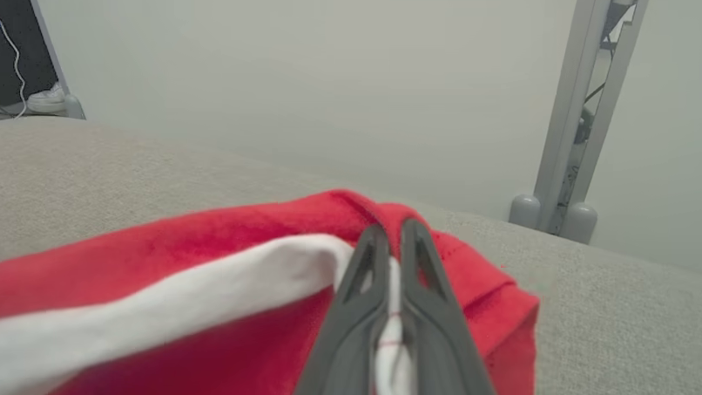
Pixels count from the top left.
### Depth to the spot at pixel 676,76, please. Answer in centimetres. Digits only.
43.1

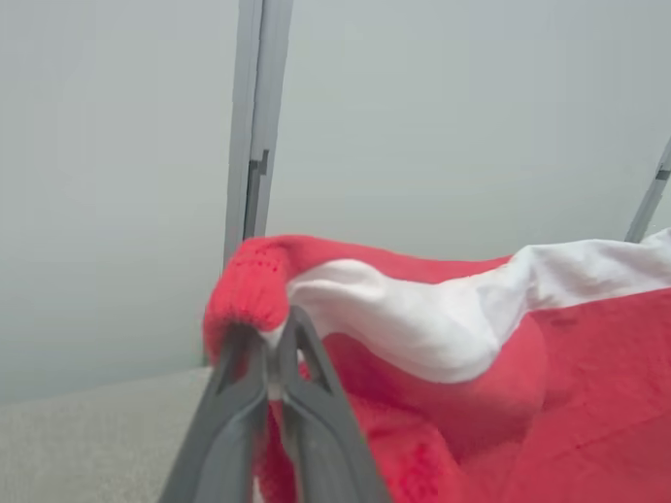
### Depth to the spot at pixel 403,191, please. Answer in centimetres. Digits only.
80.9

